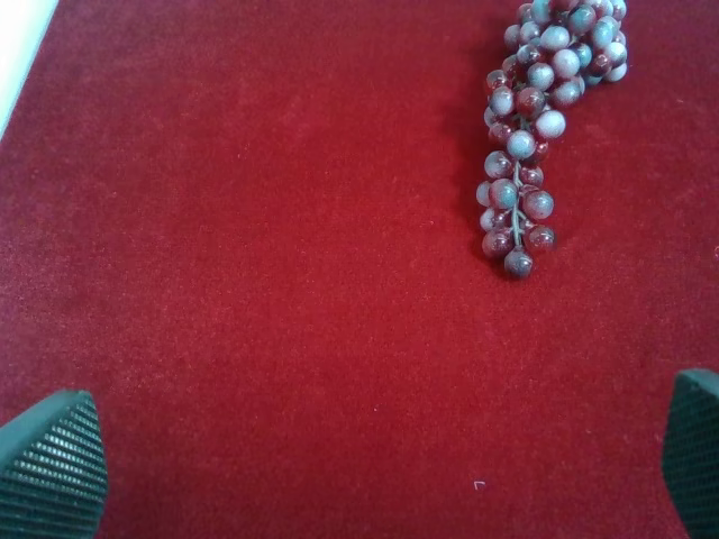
### The spot at pixel <110, 191> is how far from the camera? Answer in inches. Leave out the unit.
18.3

### I want to know how far the spot at pixel <110, 191> is from the spot at pixel <439, 402>. Answer in inches. Leave out the unit.
10.3

### Estimate depth: the spot at pixel <254, 283>. Answer in inches. Leave out the unit.
16.6

### Which is the more distant of the spot at pixel <567, 239> and the spot at pixel <439, 402>?
spot at pixel <567, 239>

### How far is the spot at pixel <583, 386> from where the picture was taken? Answer in inches. Leave out the unit.
15.0

### depth of the spot at pixel <220, 374>
Answer in inches. Leave out the unit.
15.3

### camera to the spot at pixel <571, 413> distance pls
Answer in inches. Leave out the unit.
14.7

